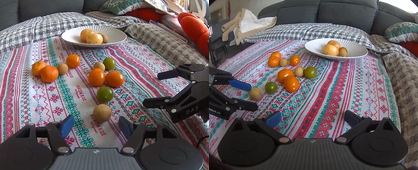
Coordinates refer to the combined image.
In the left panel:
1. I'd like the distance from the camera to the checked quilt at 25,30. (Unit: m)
0.333 m
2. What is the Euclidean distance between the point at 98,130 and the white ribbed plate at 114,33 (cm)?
34.9 cm
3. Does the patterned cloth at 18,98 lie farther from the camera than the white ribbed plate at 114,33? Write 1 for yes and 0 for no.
0
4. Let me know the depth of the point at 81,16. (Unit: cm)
59.1 cm
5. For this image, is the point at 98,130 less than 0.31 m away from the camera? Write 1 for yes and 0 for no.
1
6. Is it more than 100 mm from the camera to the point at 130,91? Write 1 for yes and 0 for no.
1
